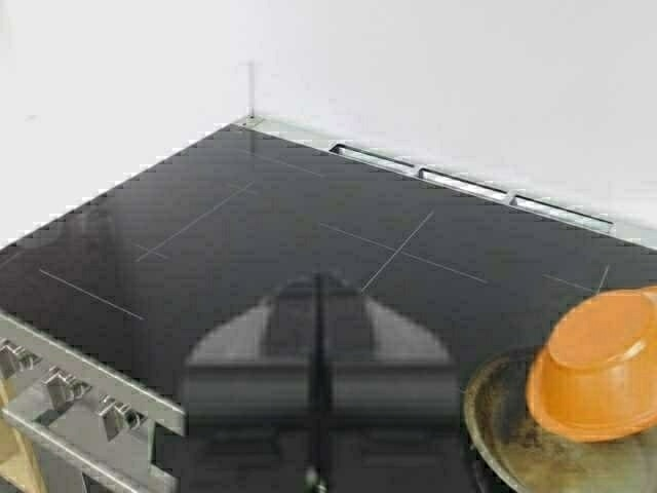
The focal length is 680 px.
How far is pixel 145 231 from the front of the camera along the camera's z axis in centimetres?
82.7

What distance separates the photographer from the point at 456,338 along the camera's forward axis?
0.702 m

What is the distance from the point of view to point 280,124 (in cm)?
108.2

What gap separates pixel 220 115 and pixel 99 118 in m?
0.189

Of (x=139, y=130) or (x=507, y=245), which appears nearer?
(x=507, y=245)

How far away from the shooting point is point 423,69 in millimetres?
932

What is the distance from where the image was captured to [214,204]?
34.89 inches

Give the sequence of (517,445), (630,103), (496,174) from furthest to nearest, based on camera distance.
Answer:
(496,174), (630,103), (517,445)

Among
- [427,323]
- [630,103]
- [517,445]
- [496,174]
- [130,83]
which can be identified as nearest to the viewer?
[517,445]

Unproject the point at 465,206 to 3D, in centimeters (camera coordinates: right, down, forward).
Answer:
(18.2, -8.1, 91.9)

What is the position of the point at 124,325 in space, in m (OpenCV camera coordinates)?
(-0.209, 0.059, 0.694)

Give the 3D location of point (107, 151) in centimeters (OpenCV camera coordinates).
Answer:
(-32.1, -16.7, 98.3)

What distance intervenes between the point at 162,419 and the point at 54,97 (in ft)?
2.835

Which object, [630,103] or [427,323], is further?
[630,103]

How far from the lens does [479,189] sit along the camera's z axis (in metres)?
0.968

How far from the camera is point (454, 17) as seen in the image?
875 millimetres

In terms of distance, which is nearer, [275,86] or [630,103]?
[630,103]

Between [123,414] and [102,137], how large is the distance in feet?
1.586

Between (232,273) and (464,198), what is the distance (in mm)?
352

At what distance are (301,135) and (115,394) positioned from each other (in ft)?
1.784

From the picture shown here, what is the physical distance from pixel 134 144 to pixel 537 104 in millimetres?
570

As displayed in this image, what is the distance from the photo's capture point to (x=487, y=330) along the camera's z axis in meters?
0.714

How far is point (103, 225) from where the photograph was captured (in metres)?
0.832
